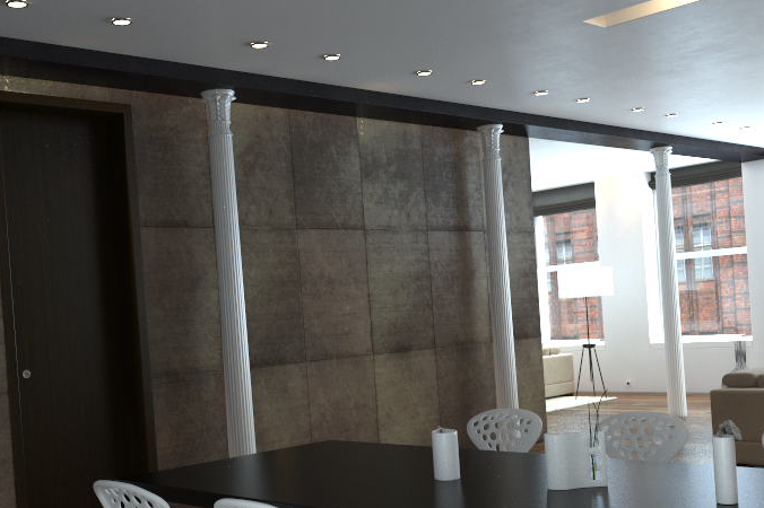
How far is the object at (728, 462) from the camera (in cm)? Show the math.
Opposite edges: (726, 419), (726, 505)
True span ≈ 24.1 cm
Apparent span = 505 - 419 = 86 px
Focal length ≈ 1000 px
Depth = focal length × true span / apparent span = 1000 × 24.1 / 86 = 280.2 cm
